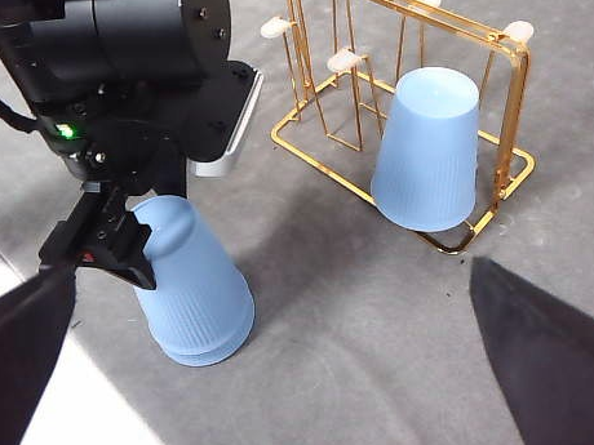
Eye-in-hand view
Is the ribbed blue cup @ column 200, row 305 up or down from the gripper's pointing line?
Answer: down
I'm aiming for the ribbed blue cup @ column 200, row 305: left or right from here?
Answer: left
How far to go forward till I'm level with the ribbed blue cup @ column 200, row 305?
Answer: approximately 23.8cm
